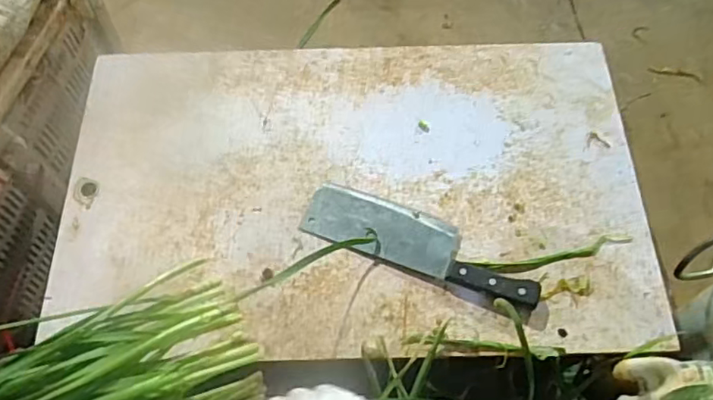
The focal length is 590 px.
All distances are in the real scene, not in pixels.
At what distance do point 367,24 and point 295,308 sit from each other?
0.75m

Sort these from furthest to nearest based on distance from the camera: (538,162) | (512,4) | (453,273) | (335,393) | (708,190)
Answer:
(512,4)
(708,190)
(538,162)
(453,273)
(335,393)

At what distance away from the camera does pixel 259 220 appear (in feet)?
2.22

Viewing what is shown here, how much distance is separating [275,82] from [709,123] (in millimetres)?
776

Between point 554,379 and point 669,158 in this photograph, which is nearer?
point 554,379

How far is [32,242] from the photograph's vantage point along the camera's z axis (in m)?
0.84

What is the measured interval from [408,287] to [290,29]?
764mm

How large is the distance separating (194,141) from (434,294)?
1.135 ft

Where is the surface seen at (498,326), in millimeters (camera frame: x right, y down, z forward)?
(149, 133, 614)

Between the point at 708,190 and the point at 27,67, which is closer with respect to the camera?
the point at 27,67

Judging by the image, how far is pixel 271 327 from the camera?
0.62 m

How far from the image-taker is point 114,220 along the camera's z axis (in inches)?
26.90

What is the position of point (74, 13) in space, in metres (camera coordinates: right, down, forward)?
(-0.397, -0.264, 0.829)

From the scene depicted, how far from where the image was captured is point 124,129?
74.0 cm

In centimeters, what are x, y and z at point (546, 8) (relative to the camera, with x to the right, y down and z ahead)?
(38.2, -38.6, 118.3)

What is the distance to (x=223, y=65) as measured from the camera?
0.78 meters

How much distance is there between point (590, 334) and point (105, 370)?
18.15 inches

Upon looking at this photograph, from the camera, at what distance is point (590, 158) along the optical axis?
0.69 meters

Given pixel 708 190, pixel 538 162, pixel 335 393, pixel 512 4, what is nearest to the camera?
pixel 335 393

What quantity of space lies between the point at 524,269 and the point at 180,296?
1.205ft

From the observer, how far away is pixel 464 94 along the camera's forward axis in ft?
2.42

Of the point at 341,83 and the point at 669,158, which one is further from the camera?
the point at 669,158

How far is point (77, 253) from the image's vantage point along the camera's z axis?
2.179 feet
